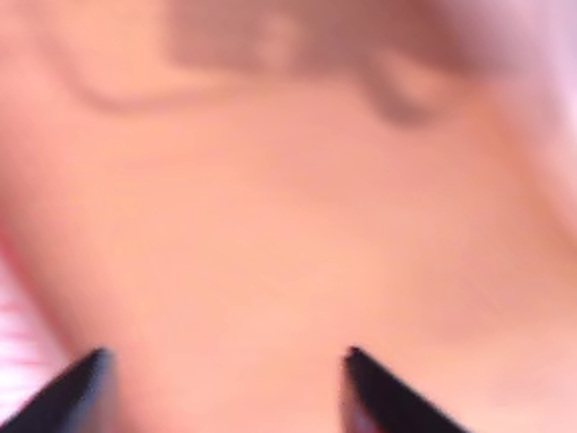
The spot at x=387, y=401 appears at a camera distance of 4.5 inches.
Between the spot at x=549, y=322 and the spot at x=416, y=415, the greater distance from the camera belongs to the spot at x=549, y=322.
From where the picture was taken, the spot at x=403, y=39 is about 12.6 inches away.
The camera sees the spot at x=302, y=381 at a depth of 12.8 inches.
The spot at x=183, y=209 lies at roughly 12.6 inches from the camera.
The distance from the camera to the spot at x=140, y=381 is 12.7 inches.
